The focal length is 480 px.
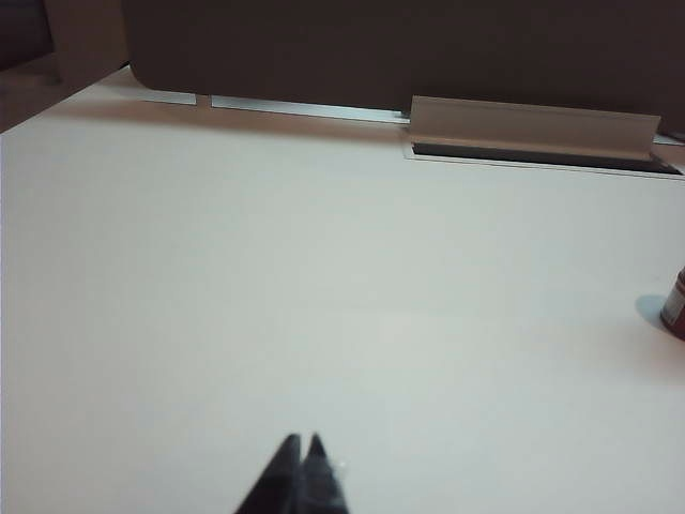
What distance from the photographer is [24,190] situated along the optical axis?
1.626 ft

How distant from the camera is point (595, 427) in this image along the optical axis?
0.951 feet

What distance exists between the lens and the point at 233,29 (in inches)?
27.88

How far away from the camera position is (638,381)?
32.5 cm

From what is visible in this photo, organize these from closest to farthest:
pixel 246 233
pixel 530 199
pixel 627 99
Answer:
1. pixel 246 233
2. pixel 530 199
3. pixel 627 99

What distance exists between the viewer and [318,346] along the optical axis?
332 millimetres

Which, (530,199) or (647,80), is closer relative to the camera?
(530,199)

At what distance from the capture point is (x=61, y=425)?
264mm

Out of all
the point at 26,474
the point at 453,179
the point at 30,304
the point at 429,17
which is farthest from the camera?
the point at 429,17

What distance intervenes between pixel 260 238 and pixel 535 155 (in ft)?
1.474

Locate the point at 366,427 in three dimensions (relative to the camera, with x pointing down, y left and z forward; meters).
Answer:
(0.097, -0.009, 0.277)

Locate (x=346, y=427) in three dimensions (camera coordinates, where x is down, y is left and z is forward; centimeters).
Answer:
(9.6, 0.3, 27.6)

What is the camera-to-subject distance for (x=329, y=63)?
72.7 cm

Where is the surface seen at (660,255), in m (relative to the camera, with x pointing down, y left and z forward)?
(-0.003, -0.301, 0.475)

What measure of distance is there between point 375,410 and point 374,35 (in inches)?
22.85

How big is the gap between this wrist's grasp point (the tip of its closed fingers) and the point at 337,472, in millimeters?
174

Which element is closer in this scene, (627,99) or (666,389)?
(666,389)

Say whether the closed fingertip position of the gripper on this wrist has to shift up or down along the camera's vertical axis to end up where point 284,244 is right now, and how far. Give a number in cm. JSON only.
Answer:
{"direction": "up", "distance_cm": 5.0}

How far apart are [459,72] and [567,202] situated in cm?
27.6

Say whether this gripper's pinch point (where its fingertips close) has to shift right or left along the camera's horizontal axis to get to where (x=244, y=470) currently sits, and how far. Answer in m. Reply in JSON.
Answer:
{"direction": "left", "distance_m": 0.045}

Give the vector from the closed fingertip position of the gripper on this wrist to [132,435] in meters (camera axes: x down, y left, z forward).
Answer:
(0.057, 0.109, 0.168)

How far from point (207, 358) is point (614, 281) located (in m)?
0.347

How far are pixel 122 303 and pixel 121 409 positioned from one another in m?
0.101

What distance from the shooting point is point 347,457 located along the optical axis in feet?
0.853

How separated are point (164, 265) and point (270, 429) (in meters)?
0.191

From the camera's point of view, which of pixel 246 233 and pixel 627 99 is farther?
pixel 627 99

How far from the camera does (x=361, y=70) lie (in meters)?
0.729
